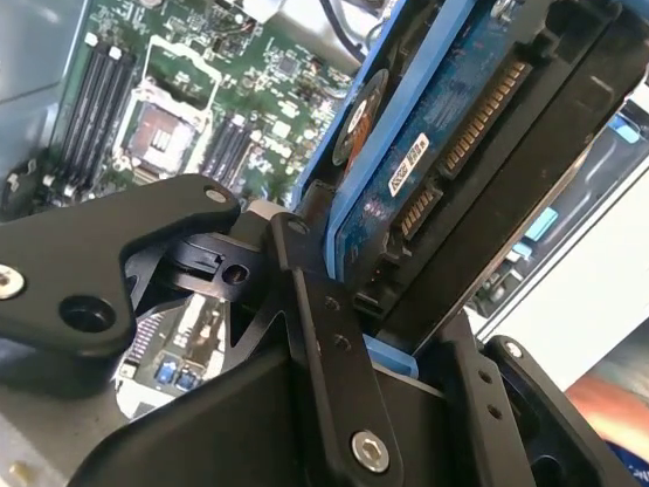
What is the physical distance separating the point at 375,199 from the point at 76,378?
7.6 centimetres

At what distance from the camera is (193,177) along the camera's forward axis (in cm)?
11.1

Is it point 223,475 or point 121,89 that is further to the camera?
point 121,89

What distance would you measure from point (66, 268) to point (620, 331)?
2.231 ft

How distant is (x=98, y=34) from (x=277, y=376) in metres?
0.43

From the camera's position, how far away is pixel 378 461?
2.56 inches

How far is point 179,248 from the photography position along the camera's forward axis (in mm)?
100

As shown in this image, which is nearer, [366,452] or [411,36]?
[366,452]

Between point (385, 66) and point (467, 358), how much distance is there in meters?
0.10

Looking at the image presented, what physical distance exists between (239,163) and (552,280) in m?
0.39

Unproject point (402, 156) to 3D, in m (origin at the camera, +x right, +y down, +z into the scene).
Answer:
(0.019, -0.021, 0.112)

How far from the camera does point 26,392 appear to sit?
0.06 meters

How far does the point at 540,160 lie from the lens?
8.7cm

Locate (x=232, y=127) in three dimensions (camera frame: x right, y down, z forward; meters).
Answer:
(-0.088, -0.111, 0.445)

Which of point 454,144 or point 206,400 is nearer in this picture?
point 206,400

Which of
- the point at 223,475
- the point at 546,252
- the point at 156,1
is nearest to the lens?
the point at 223,475

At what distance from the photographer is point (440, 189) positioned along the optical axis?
9.8 cm

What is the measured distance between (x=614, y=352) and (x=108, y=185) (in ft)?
3.47

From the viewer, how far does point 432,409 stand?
91mm

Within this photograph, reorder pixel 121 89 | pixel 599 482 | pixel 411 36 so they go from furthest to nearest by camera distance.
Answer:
pixel 121 89
pixel 411 36
pixel 599 482

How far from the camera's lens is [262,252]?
0.361 ft

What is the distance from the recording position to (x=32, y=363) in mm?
62

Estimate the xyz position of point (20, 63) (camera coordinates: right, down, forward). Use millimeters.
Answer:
(-225, -133, 348)
